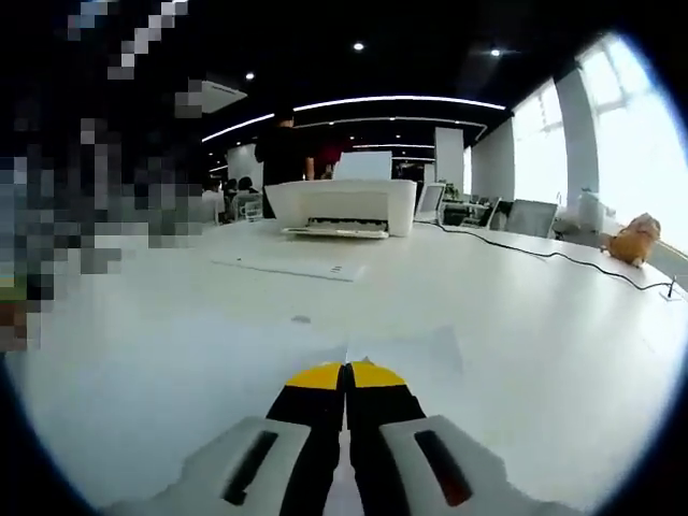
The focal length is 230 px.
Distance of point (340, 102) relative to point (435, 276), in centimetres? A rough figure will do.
413 centimetres

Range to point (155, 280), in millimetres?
325 millimetres

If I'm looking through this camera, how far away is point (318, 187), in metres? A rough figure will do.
0.62 metres

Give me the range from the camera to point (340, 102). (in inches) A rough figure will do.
130 inches

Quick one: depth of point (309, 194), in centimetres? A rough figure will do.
64 centimetres

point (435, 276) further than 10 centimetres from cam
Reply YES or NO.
YES

